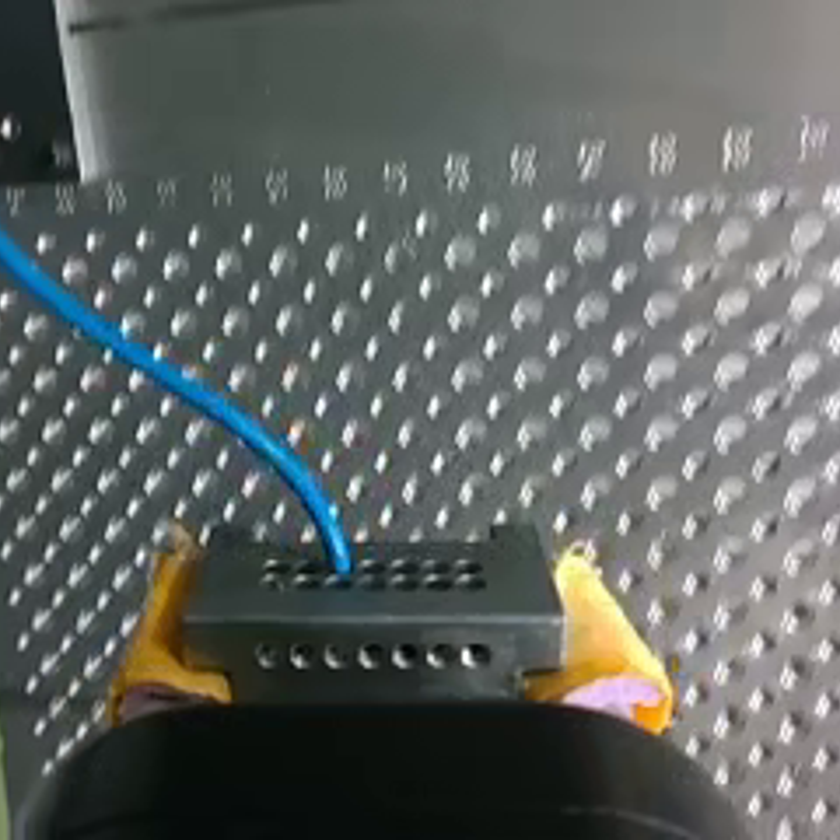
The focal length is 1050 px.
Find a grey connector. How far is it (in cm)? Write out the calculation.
Position in the image: (372, 610)
Opposite edges: (183, 614), (561, 614)
Size in the image = 561 − 183 = 378 px
Real size ≈ 4.0 cm
Distance from the camera = focal length × real size ÷ size in the image = 1050 × 4.0 ÷ 378 = 11.1 cm
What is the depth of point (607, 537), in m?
0.343
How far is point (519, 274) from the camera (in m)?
0.327
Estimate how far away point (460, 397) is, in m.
0.344
